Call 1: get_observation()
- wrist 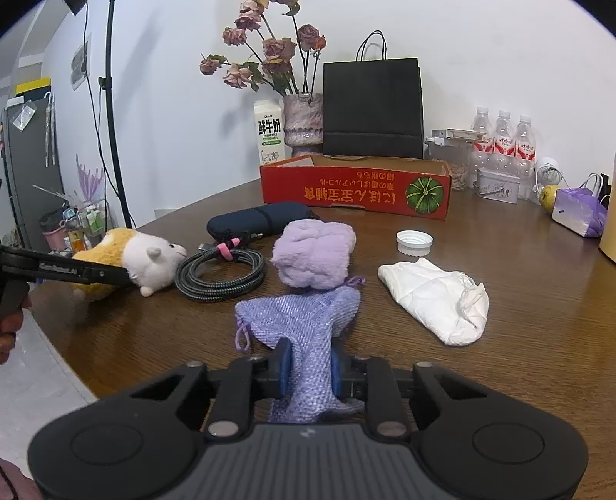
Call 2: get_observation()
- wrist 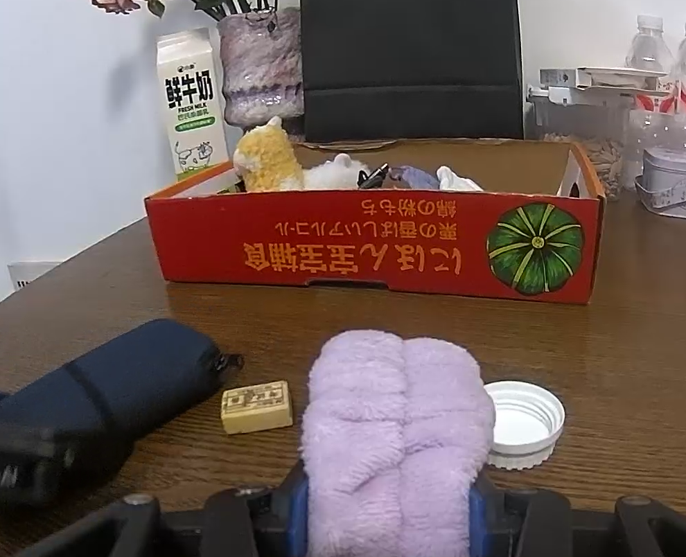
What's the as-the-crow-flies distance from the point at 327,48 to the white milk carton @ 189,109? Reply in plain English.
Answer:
About 185 millimetres.
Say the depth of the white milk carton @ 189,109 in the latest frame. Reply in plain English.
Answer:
Somewhere near 607 millimetres.
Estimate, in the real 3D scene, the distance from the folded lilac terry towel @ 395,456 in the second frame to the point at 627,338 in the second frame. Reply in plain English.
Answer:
Roughly 207 millimetres.
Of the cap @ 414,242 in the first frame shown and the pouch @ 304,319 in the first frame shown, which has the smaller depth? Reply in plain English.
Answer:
Going with the pouch.
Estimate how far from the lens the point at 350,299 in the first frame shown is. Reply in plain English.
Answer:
Around 179 millimetres.
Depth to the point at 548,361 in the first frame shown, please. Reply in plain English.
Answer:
144 millimetres or so.
